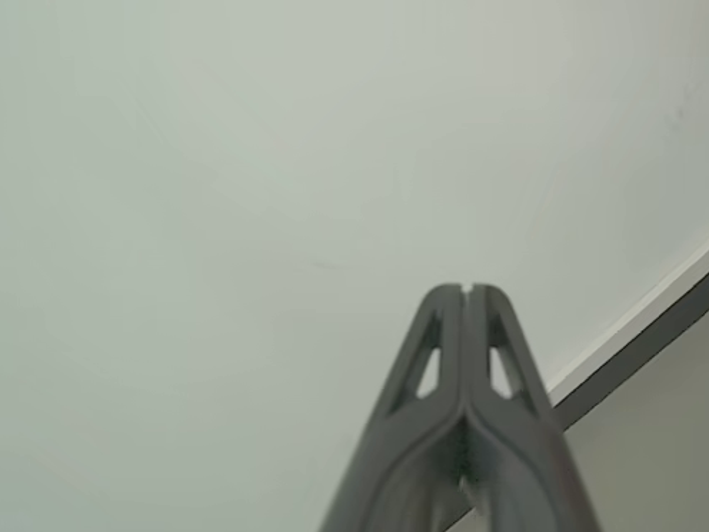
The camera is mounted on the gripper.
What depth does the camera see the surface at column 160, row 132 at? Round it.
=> 71 centimeters
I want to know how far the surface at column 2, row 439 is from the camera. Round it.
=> 94 centimeters
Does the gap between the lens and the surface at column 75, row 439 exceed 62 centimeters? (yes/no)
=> yes
